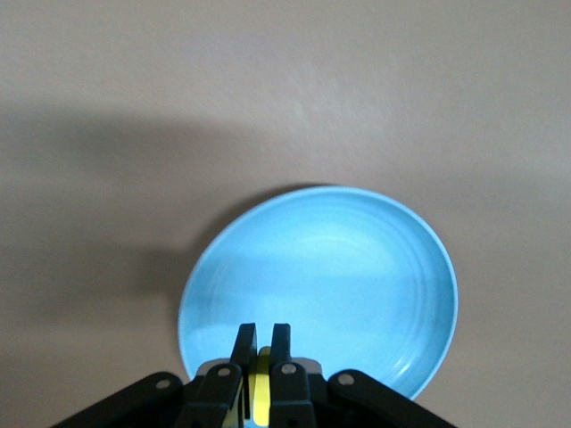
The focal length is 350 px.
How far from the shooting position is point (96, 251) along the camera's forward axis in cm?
22.6

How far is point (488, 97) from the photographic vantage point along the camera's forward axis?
24.3cm

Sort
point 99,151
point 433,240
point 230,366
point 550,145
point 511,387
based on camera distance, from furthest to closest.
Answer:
point 511,387 → point 550,145 → point 433,240 → point 99,151 → point 230,366

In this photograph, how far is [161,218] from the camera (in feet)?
0.746

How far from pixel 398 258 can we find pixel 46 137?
0.801 feet

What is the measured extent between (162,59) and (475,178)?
232 mm

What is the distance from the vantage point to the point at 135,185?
220 mm

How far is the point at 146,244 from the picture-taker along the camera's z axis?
230 millimetres

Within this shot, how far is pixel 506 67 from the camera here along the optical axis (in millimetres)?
240

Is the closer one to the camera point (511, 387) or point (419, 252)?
point (419, 252)

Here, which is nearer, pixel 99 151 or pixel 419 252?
pixel 99 151

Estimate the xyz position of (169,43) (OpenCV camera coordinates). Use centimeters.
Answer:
(-7.0, -10.3, 20.5)

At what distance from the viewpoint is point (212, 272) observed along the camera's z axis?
225mm

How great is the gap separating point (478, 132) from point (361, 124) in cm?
8.9

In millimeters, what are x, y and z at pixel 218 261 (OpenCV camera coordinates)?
(-45, 30, 223)

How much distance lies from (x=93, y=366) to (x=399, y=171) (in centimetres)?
25.9

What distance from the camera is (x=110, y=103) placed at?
0.207 meters

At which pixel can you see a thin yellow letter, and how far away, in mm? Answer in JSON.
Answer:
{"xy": [260, 393], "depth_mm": 142}
